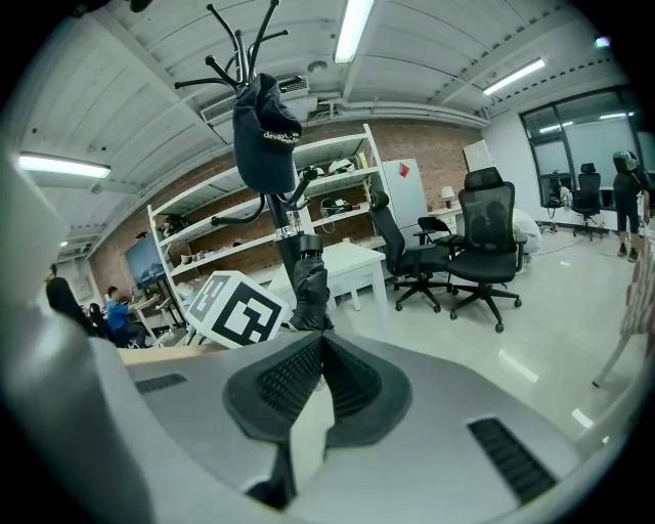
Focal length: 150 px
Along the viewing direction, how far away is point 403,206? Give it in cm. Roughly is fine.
167 cm
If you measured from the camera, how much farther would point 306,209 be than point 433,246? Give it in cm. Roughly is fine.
54 cm
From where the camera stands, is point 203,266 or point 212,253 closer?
point 212,253
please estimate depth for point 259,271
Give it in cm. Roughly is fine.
213 cm
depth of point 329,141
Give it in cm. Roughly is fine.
145 cm
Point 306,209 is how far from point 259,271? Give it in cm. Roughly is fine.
119 cm
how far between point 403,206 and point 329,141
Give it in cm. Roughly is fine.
113 cm
